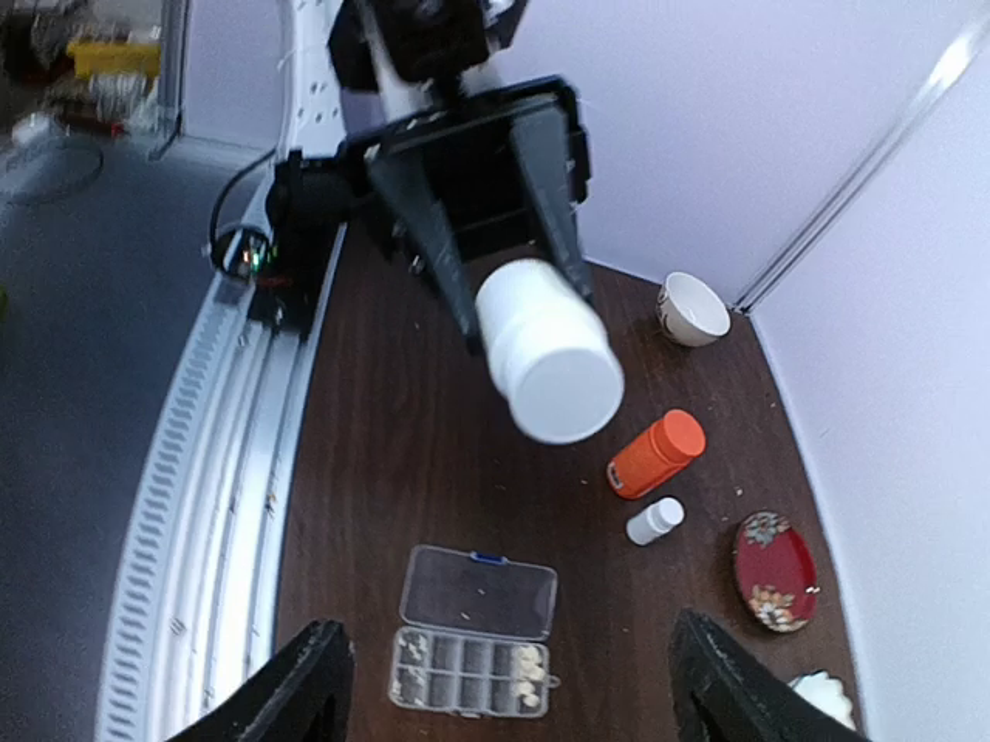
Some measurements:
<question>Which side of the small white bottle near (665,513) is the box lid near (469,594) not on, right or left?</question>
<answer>right</answer>
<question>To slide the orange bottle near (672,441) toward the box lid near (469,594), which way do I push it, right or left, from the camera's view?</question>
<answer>left</answer>
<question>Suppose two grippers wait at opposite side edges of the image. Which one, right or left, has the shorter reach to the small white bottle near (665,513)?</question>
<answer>right</answer>
